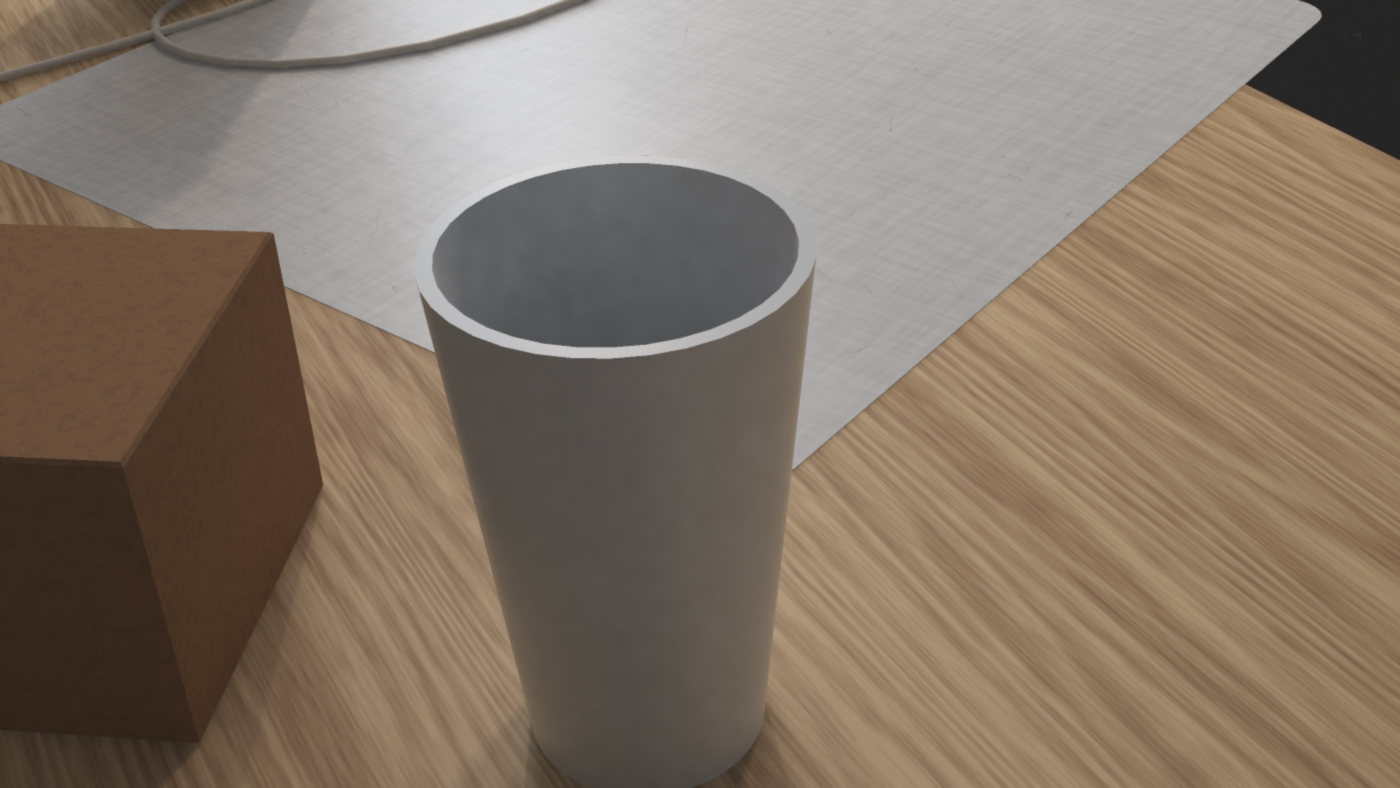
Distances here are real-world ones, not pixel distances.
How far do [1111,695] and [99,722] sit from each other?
0.206m

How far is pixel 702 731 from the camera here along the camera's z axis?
0.331 metres

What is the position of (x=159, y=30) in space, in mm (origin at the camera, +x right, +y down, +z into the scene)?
(-202, -136, 654)

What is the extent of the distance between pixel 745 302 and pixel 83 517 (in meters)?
0.128

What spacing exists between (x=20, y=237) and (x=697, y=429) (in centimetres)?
18.5

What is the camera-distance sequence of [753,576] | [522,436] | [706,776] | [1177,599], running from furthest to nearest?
[1177,599] → [706,776] → [753,576] → [522,436]

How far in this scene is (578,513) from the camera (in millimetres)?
291

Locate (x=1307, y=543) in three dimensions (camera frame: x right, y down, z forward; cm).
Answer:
(13.7, 3.4, 39.4)

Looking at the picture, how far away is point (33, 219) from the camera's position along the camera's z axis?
0.541 meters

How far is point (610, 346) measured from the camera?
34.0cm

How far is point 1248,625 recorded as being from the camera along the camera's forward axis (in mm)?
373

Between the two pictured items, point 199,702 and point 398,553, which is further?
point 398,553

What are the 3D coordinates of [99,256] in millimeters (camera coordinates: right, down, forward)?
(-129, -30, 376)

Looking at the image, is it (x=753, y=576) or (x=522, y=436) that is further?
(x=753, y=576)

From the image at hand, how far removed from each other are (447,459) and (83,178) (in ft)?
0.681

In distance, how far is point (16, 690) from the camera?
1.151 feet

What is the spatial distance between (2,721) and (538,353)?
0.163 metres

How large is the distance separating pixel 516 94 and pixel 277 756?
0.309 meters

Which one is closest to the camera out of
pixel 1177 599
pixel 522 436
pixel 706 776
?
pixel 522 436

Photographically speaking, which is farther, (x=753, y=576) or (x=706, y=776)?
(x=706, y=776)

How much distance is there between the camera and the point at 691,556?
30.0 cm

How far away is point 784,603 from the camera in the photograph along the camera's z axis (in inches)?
15.09

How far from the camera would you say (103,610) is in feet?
1.099
